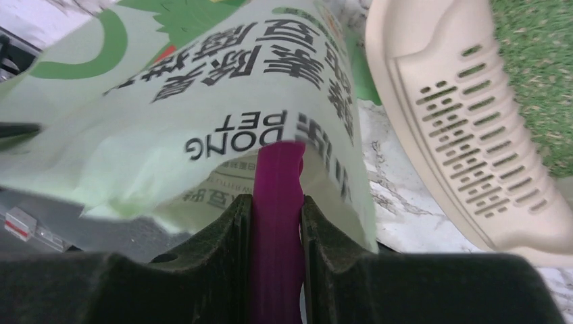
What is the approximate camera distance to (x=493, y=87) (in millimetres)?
184

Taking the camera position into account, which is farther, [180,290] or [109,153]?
[109,153]

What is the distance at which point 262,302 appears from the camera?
0.092 m

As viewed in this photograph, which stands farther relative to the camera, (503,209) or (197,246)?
(503,209)

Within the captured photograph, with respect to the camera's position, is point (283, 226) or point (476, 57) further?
point (476, 57)

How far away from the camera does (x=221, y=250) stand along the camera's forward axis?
0.256ft

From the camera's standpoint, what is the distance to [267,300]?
9.2cm

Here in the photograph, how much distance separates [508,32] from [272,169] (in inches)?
8.86

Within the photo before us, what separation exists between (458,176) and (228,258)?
20.6 cm

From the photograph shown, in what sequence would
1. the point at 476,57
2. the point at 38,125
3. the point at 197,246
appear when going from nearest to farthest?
the point at 197,246 → the point at 38,125 → the point at 476,57

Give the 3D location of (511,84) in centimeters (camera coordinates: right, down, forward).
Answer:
(18.8, -6.6, 24.3)

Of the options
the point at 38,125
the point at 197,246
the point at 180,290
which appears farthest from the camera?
the point at 38,125

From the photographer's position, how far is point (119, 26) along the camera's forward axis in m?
0.193

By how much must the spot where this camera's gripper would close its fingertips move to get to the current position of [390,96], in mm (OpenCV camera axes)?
(77, -66, 55)

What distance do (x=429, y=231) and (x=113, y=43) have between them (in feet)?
1.248

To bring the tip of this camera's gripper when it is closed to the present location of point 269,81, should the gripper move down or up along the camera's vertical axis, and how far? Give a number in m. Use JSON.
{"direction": "up", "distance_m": 0.054}

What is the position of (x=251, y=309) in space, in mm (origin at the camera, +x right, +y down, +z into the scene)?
(-12, 47, 94)

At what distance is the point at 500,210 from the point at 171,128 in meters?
0.241

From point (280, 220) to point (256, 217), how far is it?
10mm

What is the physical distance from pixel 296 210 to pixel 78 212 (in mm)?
681

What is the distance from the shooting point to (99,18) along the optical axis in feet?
0.630

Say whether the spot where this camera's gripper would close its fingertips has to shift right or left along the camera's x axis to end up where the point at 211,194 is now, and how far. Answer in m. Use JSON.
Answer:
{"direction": "left", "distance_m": 0.029}

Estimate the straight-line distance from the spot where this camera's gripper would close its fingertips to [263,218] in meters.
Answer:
0.041

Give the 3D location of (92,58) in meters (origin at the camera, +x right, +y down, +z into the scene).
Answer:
(-0.123, -0.067, 0.183)

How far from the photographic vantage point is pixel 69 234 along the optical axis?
686 mm

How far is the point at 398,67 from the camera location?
0.185m

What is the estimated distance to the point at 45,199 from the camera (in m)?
0.627
